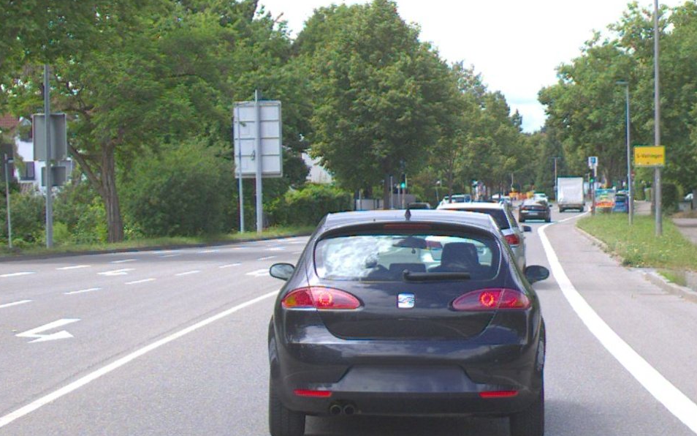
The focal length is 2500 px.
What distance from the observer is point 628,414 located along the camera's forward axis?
1779cm

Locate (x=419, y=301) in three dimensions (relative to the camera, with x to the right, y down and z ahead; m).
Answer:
(0.41, 0.48, 14.57)

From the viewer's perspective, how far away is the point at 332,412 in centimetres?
1468

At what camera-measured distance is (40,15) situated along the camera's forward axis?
65273mm

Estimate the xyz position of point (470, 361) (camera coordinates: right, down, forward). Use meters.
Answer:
(0.71, 0.82, 14.49)

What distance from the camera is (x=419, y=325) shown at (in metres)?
14.6

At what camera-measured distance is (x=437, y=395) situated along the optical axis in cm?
1447

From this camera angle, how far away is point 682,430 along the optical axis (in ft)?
54.5

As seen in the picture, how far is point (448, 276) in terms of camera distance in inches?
612

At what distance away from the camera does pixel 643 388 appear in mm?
20071

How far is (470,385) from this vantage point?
14.2 metres

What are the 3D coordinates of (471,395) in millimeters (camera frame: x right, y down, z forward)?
(711, 1017, 14439)
